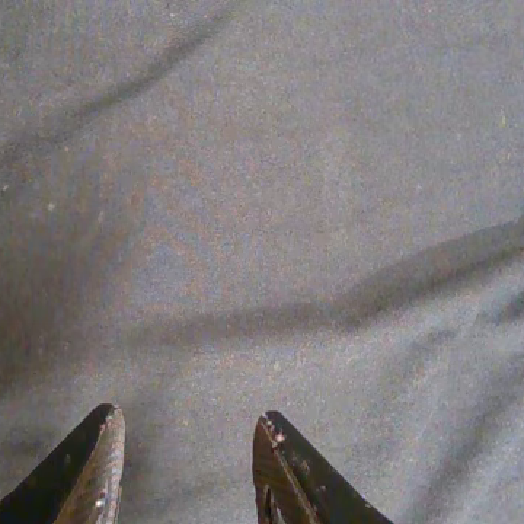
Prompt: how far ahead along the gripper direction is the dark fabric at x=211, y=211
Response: approximately 0.088 meters

